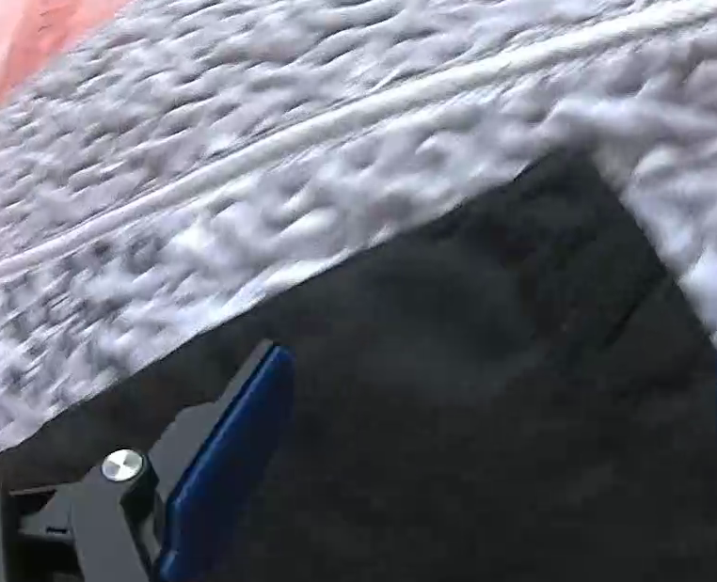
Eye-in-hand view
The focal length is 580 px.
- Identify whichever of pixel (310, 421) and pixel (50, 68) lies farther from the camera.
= pixel (50, 68)
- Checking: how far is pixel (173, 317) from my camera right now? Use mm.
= 292
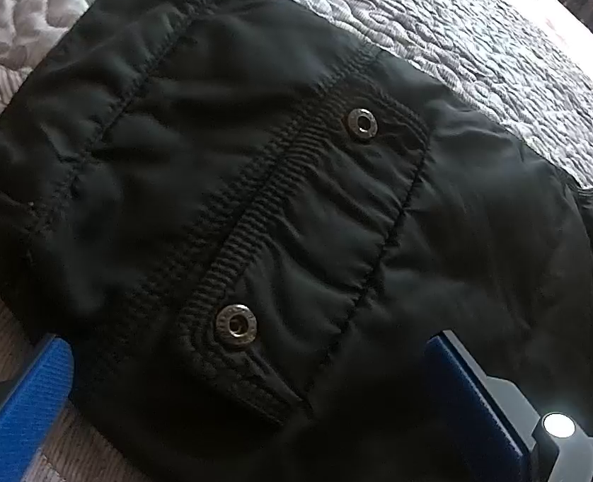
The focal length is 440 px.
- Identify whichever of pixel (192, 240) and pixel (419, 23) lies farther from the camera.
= pixel (419, 23)
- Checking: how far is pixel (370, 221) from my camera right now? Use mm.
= 138
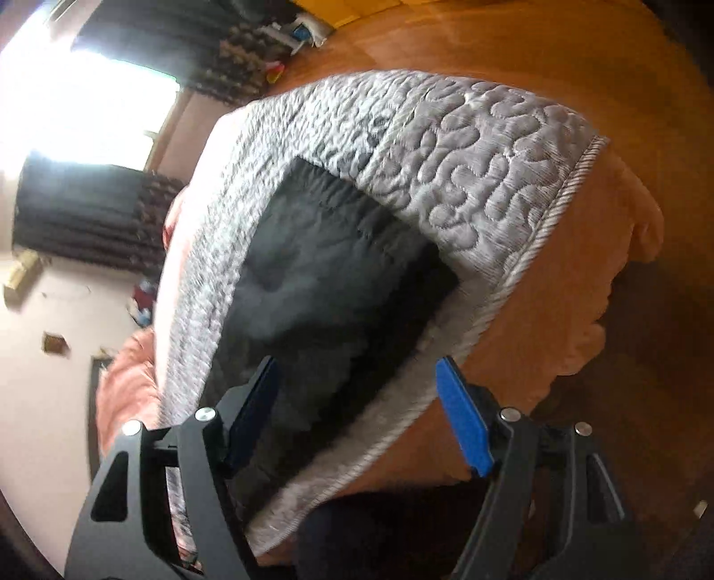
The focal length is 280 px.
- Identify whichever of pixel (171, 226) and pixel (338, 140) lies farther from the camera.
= pixel (171, 226)
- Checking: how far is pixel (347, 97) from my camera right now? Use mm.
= 314
